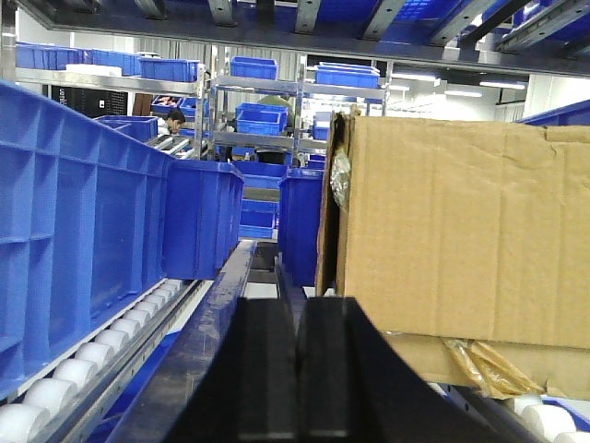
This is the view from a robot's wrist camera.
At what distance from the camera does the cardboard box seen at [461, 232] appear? Roughly 13.5 inches from the viewpoint.
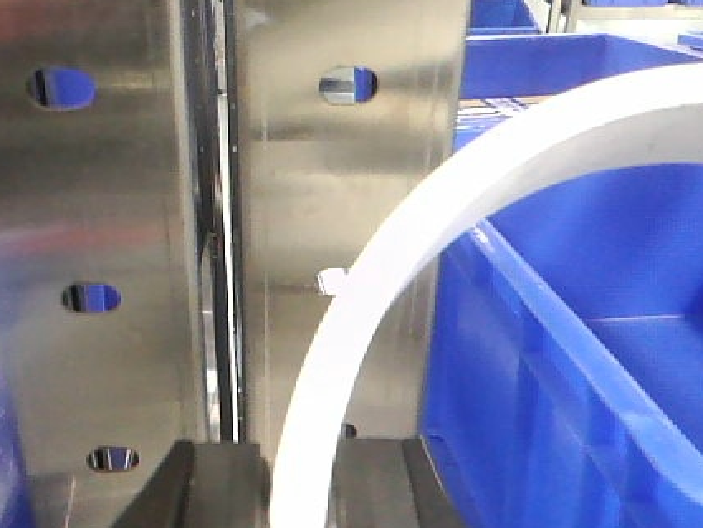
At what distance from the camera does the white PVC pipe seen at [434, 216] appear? Roughly 4.7 inches from the viewpoint.
